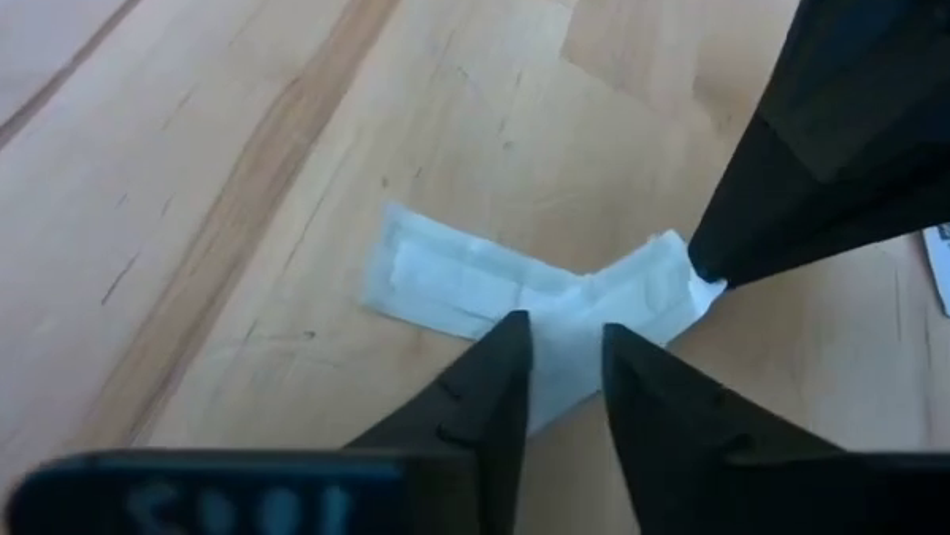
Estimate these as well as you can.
For alignment with the narrow white strip packet near (476,281), the direction of travel is left.
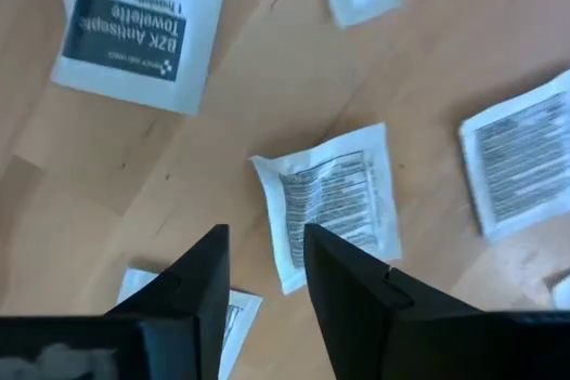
For alignment with the white printed packet near (332,205), the direction of travel is right.
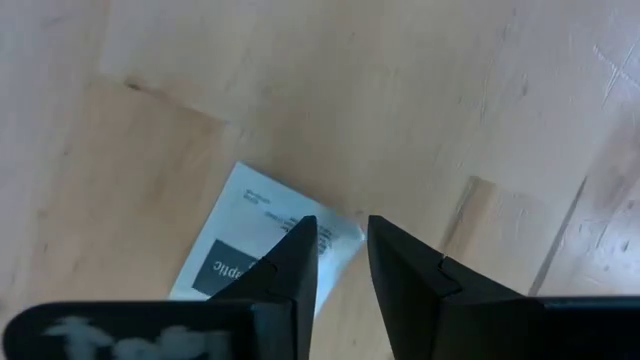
For alignment with the white packet near (250,240), the direction of travel is left.
